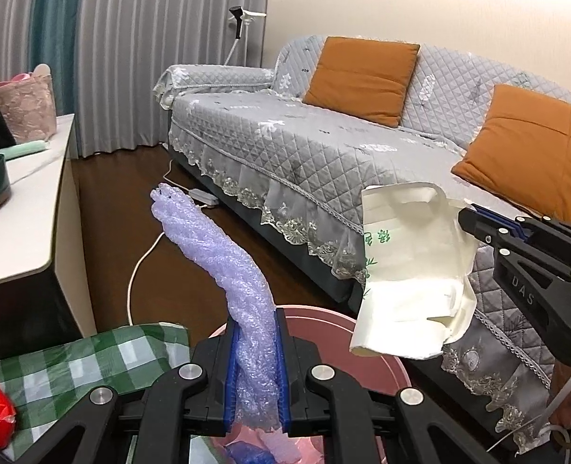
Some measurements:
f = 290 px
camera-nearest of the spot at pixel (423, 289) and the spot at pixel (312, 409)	the spot at pixel (312, 409)
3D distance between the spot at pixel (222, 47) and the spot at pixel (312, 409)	234.0 cm
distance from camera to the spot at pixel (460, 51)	88.9 cm
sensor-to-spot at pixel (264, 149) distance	79.3 cm
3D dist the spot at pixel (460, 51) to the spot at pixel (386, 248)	122.6 cm
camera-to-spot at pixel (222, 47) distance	184.6 cm
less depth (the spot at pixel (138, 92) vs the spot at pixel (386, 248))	the spot at pixel (386, 248)
